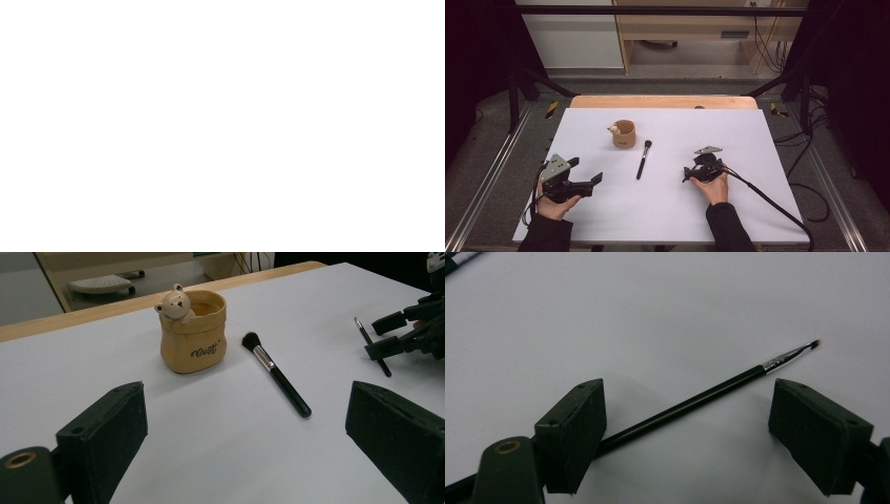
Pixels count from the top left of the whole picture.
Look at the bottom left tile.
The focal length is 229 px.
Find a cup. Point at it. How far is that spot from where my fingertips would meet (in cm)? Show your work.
Where the fingertips would meet: at (242, 393), depth ≈ 11.4 cm
Cup: at (194, 333), depth ≈ 24.9 cm
Forward = object depth − fingertip depth = 24.9 − 11.4 = 13.5 cm
Right of the fingertips ≈ -4.0 cm
Down from the fingertips ≈ -5.6 cm
Total distance = √(forward² + right² + down²) = √(13.5² + (-4.0)² + (-5.6)²) = 15.2 cm
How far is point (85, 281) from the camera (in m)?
1.644
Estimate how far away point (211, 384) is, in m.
0.276
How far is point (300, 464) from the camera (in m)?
0.207
